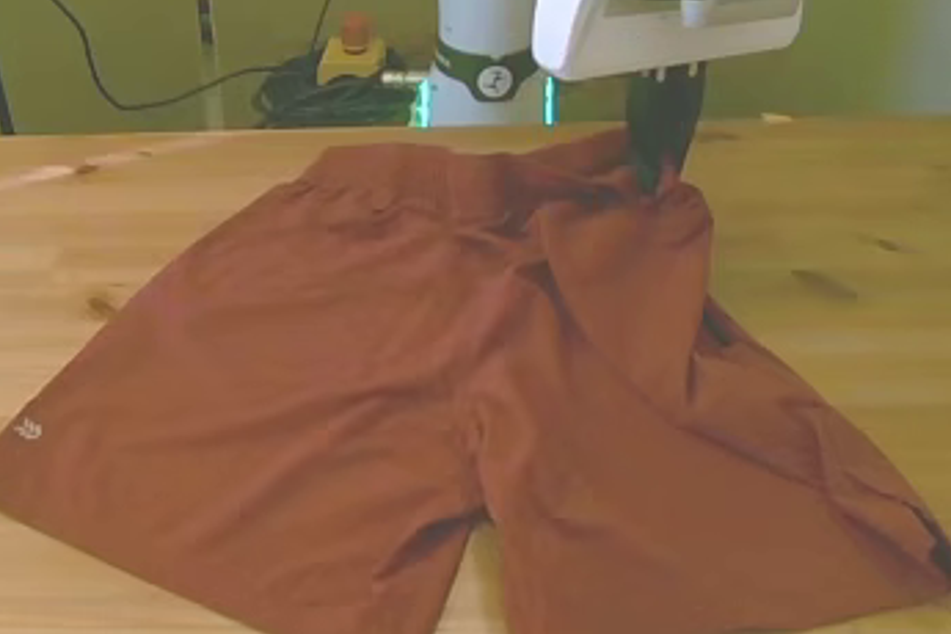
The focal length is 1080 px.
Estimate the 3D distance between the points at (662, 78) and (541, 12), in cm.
10.0
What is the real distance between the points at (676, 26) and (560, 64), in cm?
8.7
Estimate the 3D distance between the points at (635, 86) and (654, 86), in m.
0.018
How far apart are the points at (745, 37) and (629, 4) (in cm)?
10.1
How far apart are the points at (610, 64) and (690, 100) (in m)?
0.084
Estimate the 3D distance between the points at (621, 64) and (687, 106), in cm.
7.6
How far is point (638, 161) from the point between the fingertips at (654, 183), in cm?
2.1
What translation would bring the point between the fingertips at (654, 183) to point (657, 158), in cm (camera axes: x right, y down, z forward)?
-0.5, -1.7, -2.4
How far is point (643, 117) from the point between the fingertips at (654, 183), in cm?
5.7
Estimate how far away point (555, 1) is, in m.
0.674
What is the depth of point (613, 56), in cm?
68.7
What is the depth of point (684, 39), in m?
0.704
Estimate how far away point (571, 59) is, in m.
0.673
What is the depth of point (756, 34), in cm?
72.6
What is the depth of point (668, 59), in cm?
70.6
